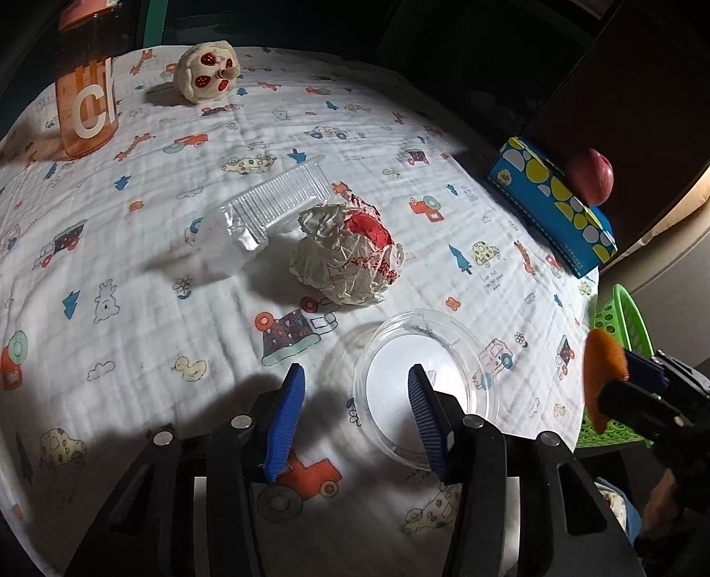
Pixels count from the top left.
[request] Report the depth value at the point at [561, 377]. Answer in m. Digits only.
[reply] 0.200
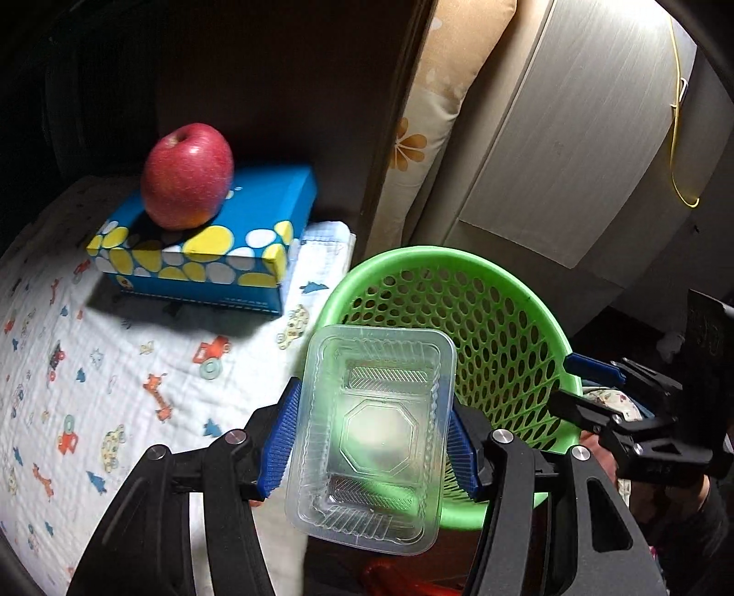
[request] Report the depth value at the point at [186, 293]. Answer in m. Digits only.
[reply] 0.238
